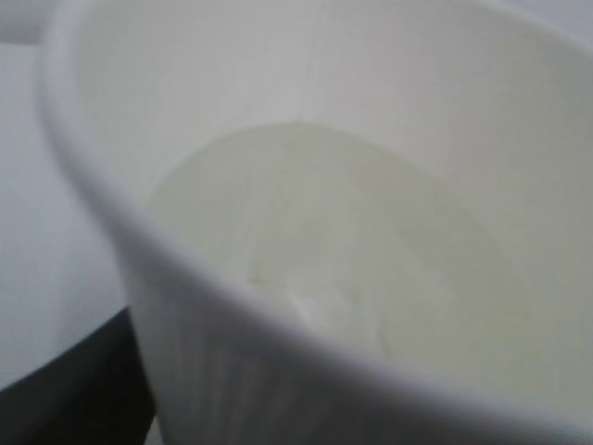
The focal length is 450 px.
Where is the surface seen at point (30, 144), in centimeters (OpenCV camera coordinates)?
(-11.7, -2.8, 20.1)

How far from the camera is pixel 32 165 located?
0.631ft

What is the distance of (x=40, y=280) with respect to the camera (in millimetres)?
154

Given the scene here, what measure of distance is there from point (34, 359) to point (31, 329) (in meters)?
0.01

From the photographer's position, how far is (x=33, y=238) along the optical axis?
0.17 metres

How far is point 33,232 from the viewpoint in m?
0.17

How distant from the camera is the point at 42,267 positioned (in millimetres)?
157

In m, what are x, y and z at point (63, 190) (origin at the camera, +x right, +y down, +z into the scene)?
(-0.094, -0.007, 0.185)

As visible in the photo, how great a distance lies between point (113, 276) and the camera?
162mm

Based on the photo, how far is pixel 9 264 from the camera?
6.14 inches

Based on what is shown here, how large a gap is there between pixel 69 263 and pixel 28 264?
13 mm

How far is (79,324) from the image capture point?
146 mm

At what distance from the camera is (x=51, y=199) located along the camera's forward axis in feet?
0.59

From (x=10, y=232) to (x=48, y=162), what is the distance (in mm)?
41

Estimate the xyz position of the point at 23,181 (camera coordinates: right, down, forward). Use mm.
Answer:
(-110, -10, 185)

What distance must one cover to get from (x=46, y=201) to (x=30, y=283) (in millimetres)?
39
